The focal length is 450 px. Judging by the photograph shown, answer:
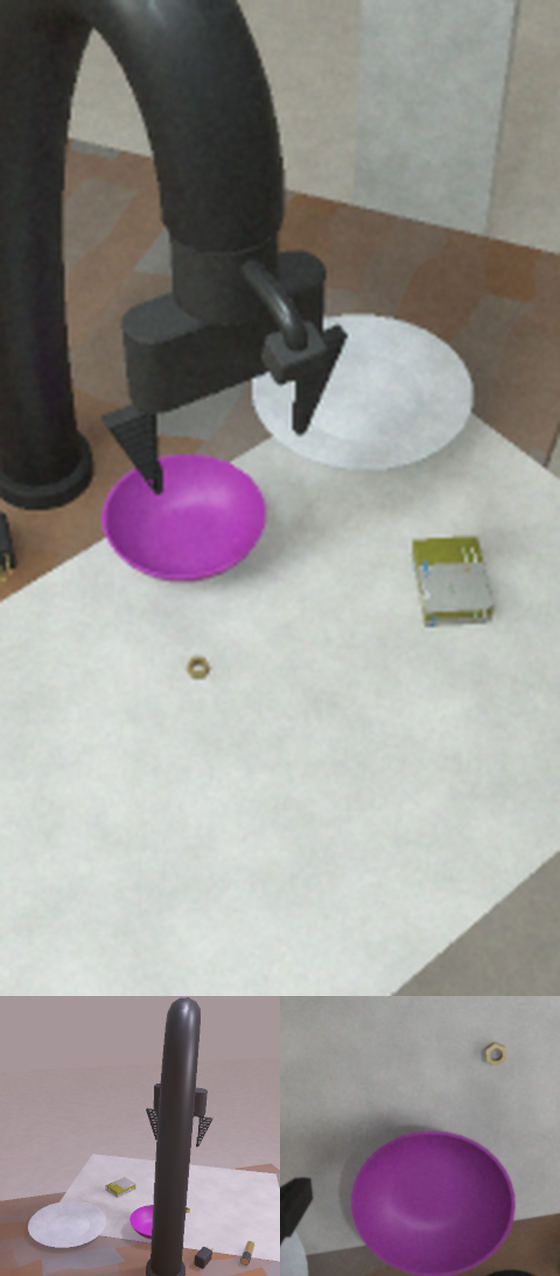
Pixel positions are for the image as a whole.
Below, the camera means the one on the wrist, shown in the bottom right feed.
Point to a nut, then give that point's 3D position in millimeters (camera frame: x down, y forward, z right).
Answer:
[500,1058], at (-63, 361, 65)

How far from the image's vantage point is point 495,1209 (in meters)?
0.40

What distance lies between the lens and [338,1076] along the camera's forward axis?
0.38 m

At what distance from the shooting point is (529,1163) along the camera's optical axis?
0.40 metres

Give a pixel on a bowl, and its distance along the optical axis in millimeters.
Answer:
(433,1203), 415 millimeters

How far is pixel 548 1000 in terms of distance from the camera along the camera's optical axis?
348 mm

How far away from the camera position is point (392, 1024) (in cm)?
36.2

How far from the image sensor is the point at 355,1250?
1.455 feet

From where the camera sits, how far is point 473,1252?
1.321 ft

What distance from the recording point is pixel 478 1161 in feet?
1.27

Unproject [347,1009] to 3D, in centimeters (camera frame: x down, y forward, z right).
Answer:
(-10.1, 36.0, -5.8)

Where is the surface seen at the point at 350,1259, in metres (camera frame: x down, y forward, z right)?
(0.119, 0.447, -0.067)
